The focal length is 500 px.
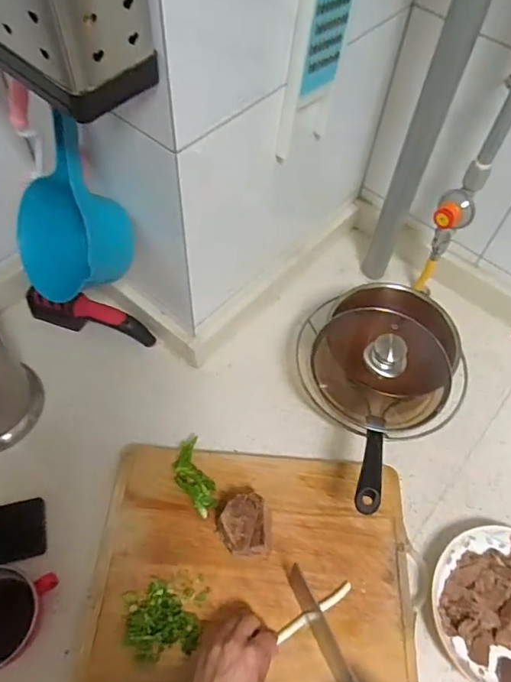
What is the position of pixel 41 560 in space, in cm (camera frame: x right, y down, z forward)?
(-27.6, 28.5, 63.6)

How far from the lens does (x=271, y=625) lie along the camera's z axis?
58.4 centimetres

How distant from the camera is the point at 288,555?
63.8cm

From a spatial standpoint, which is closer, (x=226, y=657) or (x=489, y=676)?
(x=226, y=657)

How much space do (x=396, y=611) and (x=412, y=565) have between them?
0.065m

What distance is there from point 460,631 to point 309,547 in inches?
8.12

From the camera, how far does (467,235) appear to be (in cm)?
86.0

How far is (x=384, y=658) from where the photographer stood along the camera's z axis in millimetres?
574

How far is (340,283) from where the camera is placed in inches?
37.70

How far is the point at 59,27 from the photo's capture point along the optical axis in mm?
369

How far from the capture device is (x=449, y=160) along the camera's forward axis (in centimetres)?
79.4

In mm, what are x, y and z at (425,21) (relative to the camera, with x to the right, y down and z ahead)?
(241, -448, 734)

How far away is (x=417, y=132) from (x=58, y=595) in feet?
2.521

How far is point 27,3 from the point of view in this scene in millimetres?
372

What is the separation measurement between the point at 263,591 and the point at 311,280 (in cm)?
52.2

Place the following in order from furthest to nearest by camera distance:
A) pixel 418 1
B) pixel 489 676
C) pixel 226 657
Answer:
1. pixel 418 1
2. pixel 489 676
3. pixel 226 657

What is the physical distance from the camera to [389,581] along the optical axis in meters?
0.620

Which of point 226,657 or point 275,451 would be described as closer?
point 226,657

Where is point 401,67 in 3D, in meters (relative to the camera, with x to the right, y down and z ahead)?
(0.223, -0.412, 0.786)

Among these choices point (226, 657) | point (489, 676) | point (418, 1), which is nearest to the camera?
point (226, 657)

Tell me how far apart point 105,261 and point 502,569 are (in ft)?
2.122

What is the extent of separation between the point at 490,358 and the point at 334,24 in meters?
0.557

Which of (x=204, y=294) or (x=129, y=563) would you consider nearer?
(x=129, y=563)
